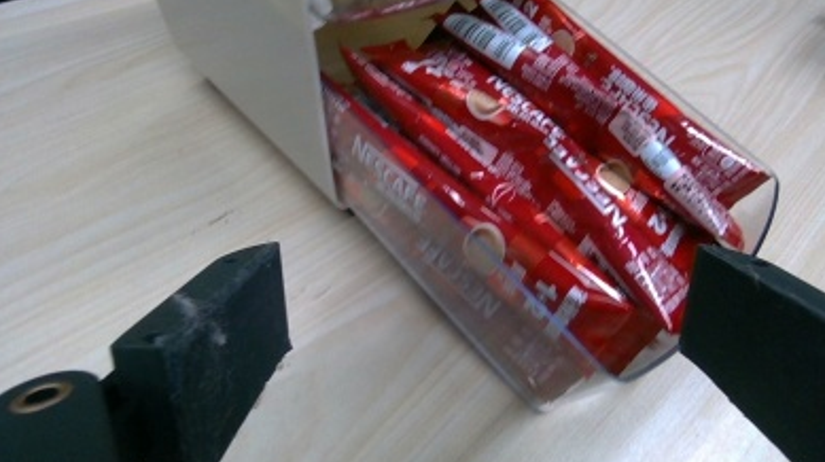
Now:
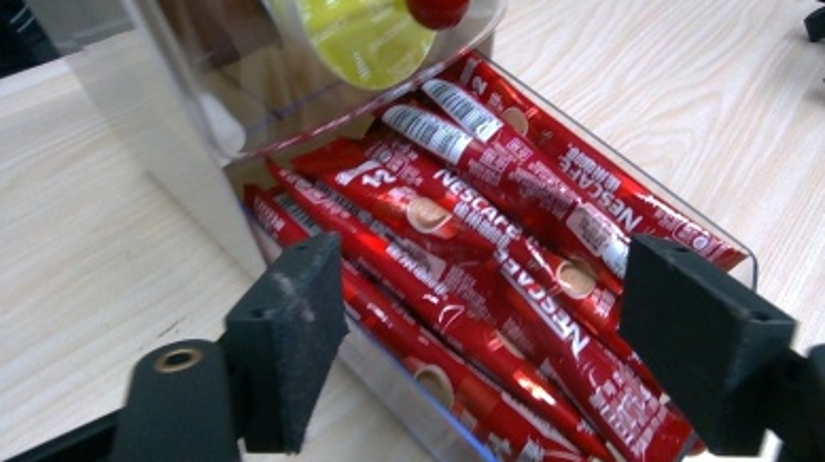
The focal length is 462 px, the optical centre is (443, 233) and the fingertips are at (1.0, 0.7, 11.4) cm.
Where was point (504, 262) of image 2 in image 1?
[553, 147]
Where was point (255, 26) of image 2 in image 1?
out of view
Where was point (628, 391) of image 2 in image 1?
[660, 264]
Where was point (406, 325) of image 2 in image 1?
[462, 193]
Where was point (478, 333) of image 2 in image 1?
[525, 208]
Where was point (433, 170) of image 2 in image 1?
[486, 76]
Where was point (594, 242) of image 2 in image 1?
[634, 143]
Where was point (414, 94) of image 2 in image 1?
[473, 2]
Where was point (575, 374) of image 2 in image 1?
[614, 244]
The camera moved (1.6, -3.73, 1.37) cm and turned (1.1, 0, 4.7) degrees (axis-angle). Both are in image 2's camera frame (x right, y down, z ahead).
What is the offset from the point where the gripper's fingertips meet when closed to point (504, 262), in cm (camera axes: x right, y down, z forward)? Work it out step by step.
Same point in image 1: (553, 147)
Lens distortion: small
Without the rotation = (553, 147) rotated by (-1.1, 0, -4.7) degrees = (546, 147)
Disparity in y = 147 - 262 = -115 px
Pixels from centre = 147 - 233 = -86 px
Depth = (focal length * move down - pixels from centre * move ahead) / disparity = (462 * (-3.73) - (-86) * 1.37) / (-115) = (-1723.26 - (-117.82)) / (-115) = -1605.44 / (-115) = 14.0 cm
Right of the camera = (x - centre x) * depth / focal length = (504 - 443) * 14.0 / 462 = 1.8 cm
Down from the camera = (y - centre y) * depth / focal length = (262 - 233) * 14.0 / 462 = 0.9 cm
Offset = (right, down, depth) - fingertips = (1.8, 0.9, 14.0) - (1.0, 0.7, 11.4) = (0.8, 0.2, 2.6) cm
Would the fingertips close on that exact spot? no
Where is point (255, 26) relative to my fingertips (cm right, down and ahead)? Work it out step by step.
Same point in image 1: out of view, so can't triangulate
Estimated depth: about 11.4 cm
Right of the camera = (x - centre x) * depth / focal length = (255 - 443) * 11.4 / 462 = -4.6 cm
Down from the camera = (y - centre y) * depth / focal length = (26 - 233) * 11.4 / 462 = -5.1 cm
Offset = (right, down, depth) - fingertips = (-4.6, -5.1, 11.4) - (1.0, 0.7, 11.4) = (-5.6, -5.8, 0.0) cm
Would the fingertips close on that exact spot? no
